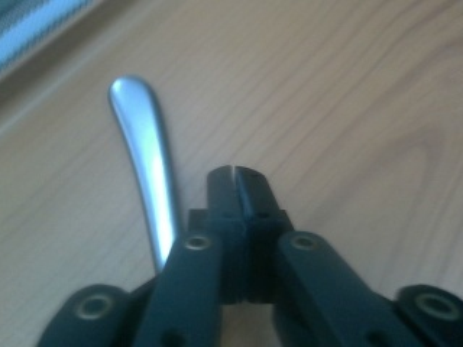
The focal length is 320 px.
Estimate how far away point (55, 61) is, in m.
0.13
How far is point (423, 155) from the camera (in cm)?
12.8
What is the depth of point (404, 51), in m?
0.15
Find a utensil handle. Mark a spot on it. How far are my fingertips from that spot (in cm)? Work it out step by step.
Where the fingertips would meet: pixel (229, 194), depth ~ 11.4 cm
Utensil handle: pixel (145, 155), depth ~ 12.0 cm
Forward = object depth - fingertip depth = 12.0 - 11.4 = 0.6 cm
Right of the fingertips ~ -3.1 cm
Down from the fingertips ~ -1.4 cm
Distance = sqrt(forward**2 + right**2 + down**2) = sqrt(0.6**2 + (-3.1)**2 + (-1.4)**2) = 3.5 cm
